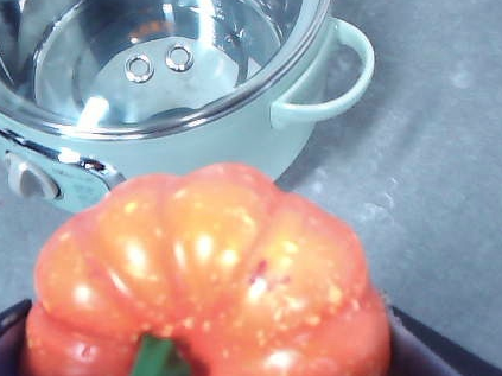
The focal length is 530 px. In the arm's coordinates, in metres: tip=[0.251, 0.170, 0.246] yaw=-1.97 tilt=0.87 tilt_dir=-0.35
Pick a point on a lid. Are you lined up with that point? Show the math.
Lid: pixel (153, 49)
Spot straight below the gripper: (203, 313)
Error right in the picture ~ -0.055 m
Error up in the picture ~ 0.303 m
Picture right, in the arm's axes = (cos(yaw), sin(yaw)) = (cos(-1.97), sin(-1.97)) = (-0.389, -0.921)
Picture up, in the arm's axes = (-sin(yaw), cos(yaw)) = (0.921, -0.389)
Move = error right * picture right + error up * picture up = -0.055 * (-0.389, -0.921) + 0.303 * (0.921, -0.389) = (0.300, -0.067) m
New position = tip + move = (0.251, 0.170) + (0.300, -0.067) = (0.551, 0.103) m
Distance to move = sqrt(0.300**2 + (-0.067)**2) = 0.307 m
Lined up (within 0.02 m)? 0.307 >= 0.02, so no
